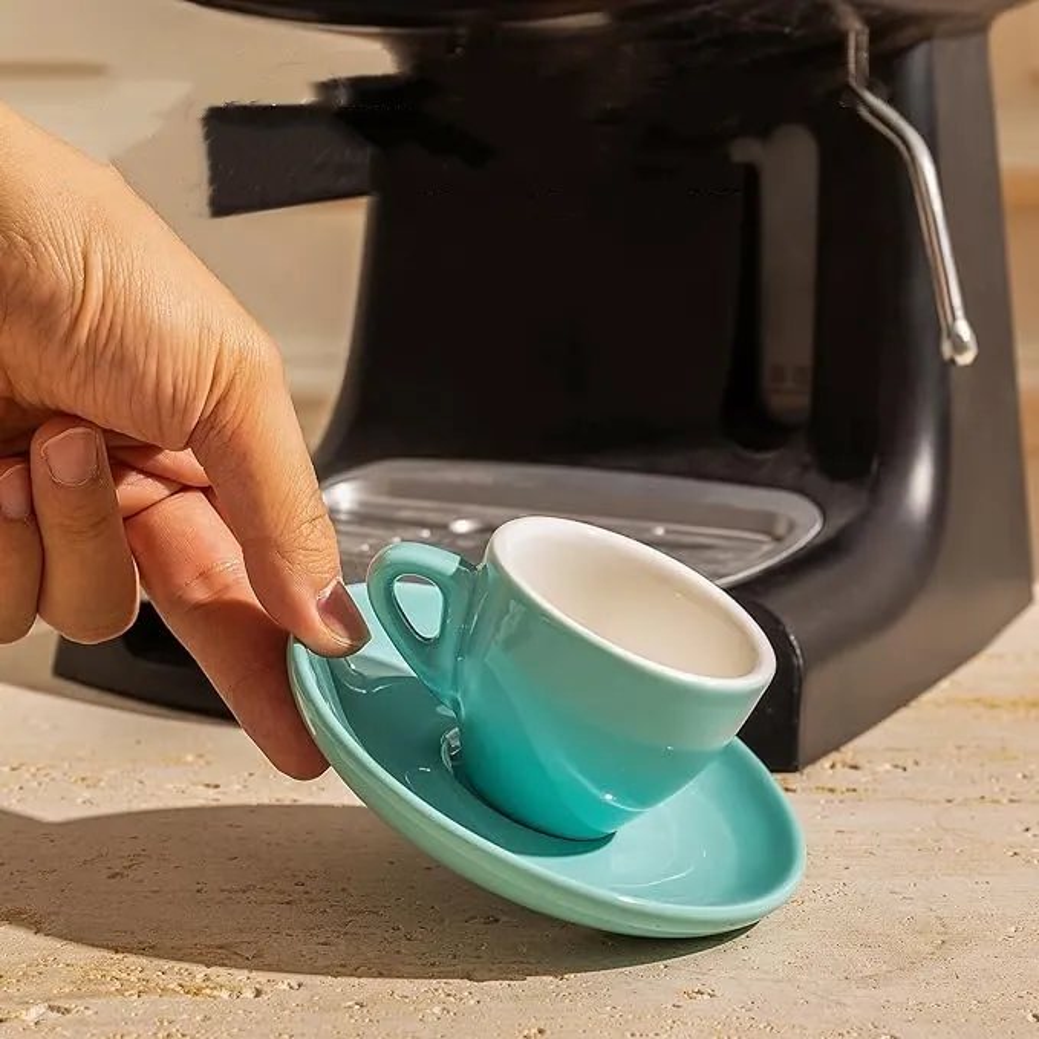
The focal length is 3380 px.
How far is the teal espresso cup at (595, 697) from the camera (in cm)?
73.4
